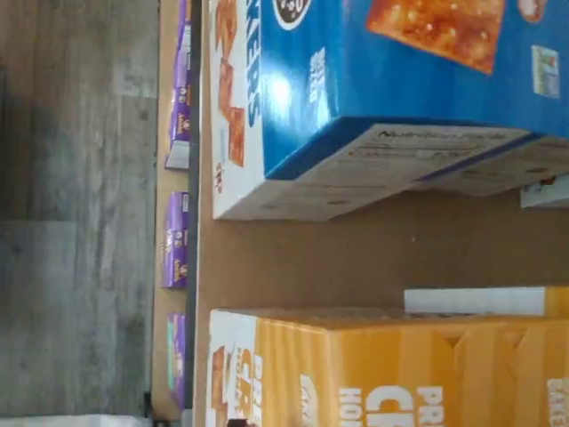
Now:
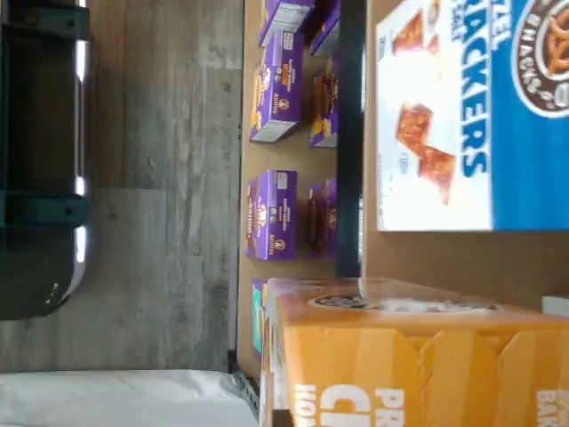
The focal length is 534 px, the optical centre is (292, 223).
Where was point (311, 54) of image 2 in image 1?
hidden
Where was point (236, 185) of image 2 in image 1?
[154, 215]
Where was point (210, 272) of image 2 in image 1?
[124, 308]
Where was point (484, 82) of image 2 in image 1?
[257, 15]
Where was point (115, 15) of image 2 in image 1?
[24, 44]
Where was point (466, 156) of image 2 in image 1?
[250, 103]
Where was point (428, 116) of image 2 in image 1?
[232, 75]
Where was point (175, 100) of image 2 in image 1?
[87, 128]
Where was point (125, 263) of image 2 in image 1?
[29, 301]
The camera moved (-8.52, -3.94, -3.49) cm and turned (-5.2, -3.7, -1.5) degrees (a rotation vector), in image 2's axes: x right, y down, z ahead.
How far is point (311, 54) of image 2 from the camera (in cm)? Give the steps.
Same point in image 1: hidden, so can't triangulate
Depth ~ 104.2 cm
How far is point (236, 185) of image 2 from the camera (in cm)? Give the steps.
Same point in image 1: (154, 215)
Lens distortion: small
With the camera's turn undone = (154, 215) rotated by (5.2, 3.7, 1.5) degrees = (190, 164)
Parallax in x = 190 - 236 = -46 px
Pixels from centre = 190 - 292 = -102 px
Depth = (focal length * move right - pixels from centre * move ahead) / parallax = (534 * (-8.52) - (-102) * (-3.49)) / (-46) = (-4549.68 - 355.98) / (-46) = -4905.66 / (-46) = 106.6 cm
